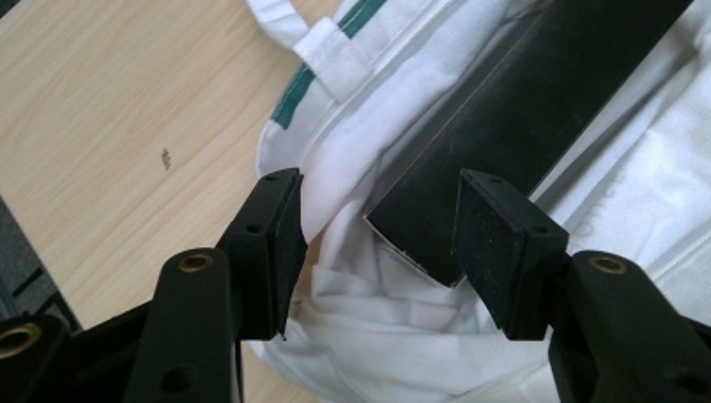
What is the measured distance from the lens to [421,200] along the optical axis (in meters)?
0.169

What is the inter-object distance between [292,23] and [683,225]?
0.725ft

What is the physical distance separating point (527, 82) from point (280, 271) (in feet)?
0.479

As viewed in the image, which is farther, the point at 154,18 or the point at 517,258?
the point at 154,18

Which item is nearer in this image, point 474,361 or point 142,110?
point 474,361

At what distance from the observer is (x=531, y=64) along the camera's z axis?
0.174 m

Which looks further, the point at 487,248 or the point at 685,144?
the point at 685,144

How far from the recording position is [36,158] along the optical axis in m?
0.283

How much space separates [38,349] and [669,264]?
219 mm

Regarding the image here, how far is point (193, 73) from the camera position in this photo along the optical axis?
27.5 centimetres

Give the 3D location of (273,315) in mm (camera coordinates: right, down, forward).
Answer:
(-18, 25, 85)

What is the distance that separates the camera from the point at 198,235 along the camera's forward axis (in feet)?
0.806

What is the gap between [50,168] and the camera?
10.95 inches

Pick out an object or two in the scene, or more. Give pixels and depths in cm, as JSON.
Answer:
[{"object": "box", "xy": [545, 101], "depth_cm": 17.0}, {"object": "bag", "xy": [632, 207], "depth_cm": 17.9}]

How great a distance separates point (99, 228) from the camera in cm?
26.0

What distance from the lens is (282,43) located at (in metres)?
0.188

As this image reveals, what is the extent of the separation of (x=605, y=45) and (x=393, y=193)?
0.116 meters

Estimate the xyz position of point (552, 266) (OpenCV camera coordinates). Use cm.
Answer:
(4.0, 1.3, 7.8)
